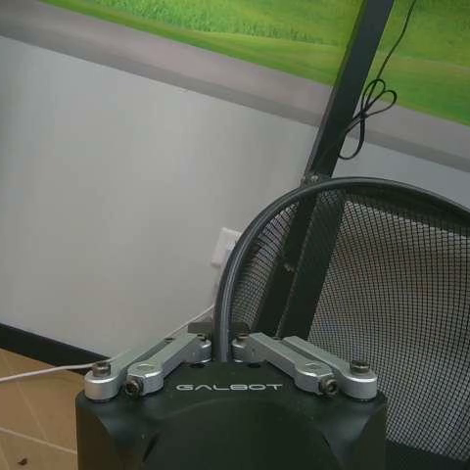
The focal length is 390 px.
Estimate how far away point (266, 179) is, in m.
0.81
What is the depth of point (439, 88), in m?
0.76
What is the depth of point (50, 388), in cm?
82.1
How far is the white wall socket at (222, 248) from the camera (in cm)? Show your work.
Real span ≈ 8.7 cm
Opposite edges: (214, 266), (232, 230)
Apparent span = √((232 − 214)² + (266 − 230)²) = 40 px
Depth = focal length × real span / apparent span = 390 × 8.7 / 40 = 84.8 cm
